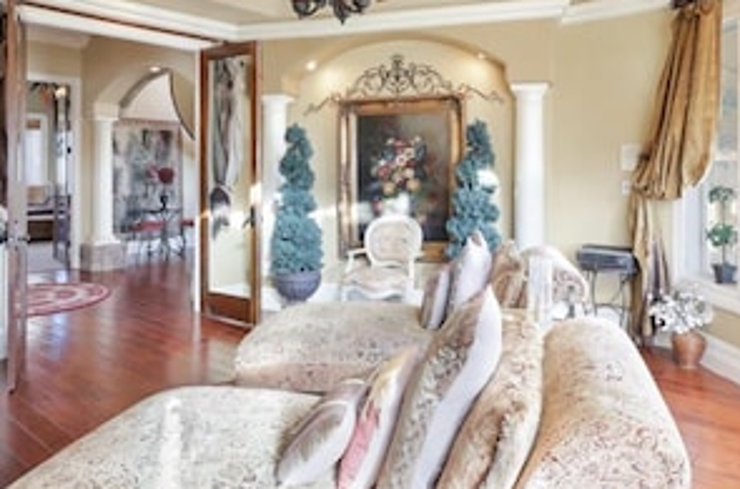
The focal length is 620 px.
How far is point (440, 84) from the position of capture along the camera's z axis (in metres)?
5.15

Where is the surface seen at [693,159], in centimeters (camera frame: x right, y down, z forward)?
(211, -59, 402)

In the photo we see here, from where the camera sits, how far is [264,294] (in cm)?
559

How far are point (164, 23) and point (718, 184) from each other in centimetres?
433

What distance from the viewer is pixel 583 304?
326cm

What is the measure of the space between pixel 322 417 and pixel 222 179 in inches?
152

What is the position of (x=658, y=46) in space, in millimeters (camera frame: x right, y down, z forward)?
(2143, -1497, 4456)

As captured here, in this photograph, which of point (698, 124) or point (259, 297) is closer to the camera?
point (698, 124)

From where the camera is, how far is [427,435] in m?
1.70

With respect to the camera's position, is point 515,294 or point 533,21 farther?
point 533,21

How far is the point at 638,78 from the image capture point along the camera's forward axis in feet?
15.0

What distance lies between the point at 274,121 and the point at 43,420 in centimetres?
299

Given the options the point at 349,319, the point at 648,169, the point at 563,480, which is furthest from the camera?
the point at 648,169

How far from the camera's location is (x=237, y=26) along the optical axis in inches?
207

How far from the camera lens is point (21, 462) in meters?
2.98

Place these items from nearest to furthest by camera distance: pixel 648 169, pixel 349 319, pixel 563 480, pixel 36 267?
1. pixel 563 480
2. pixel 349 319
3. pixel 648 169
4. pixel 36 267

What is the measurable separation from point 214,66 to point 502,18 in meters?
2.51

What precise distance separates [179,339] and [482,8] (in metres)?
3.47

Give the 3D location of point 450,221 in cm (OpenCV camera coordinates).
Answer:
(65, -22, 499)

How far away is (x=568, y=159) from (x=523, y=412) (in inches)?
148

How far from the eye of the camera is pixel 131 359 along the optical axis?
4331 millimetres

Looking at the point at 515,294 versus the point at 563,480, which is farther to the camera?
the point at 515,294

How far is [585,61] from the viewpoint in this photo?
15.6 ft
